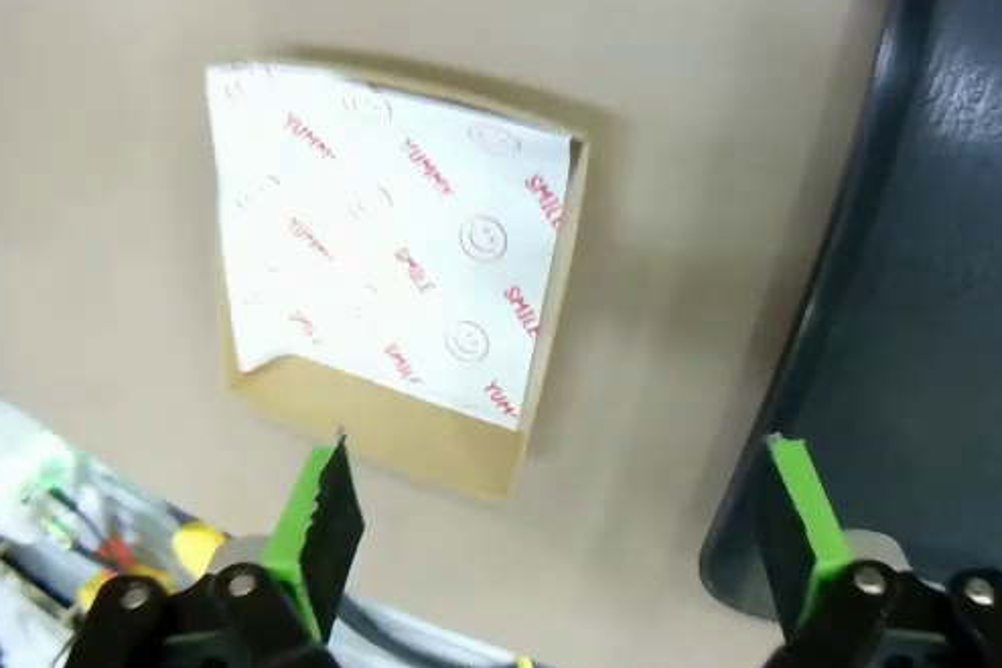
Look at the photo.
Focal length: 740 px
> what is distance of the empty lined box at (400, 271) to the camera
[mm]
281 mm.
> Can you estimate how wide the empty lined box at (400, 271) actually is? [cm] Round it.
13 cm.
